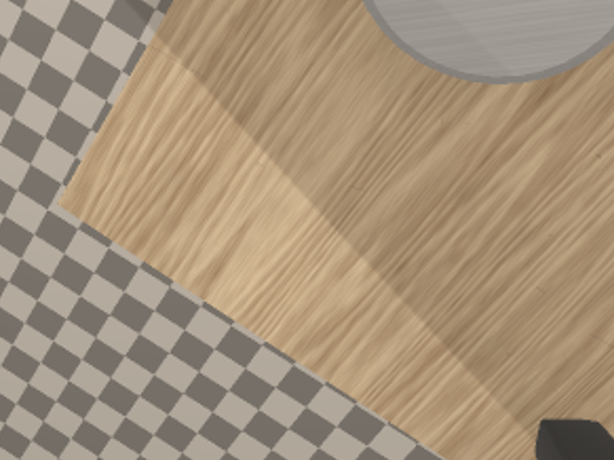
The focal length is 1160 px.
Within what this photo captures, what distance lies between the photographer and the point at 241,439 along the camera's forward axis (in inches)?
19.01

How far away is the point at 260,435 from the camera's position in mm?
479

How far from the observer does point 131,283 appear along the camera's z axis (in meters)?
0.456

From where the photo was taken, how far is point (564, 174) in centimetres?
39.5

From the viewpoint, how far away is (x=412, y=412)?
0.457m

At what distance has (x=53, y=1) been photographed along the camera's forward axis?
15.83 inches

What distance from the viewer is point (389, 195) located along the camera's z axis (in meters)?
0.412

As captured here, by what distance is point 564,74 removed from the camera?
37.8 cm

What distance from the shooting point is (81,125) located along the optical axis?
425 mm
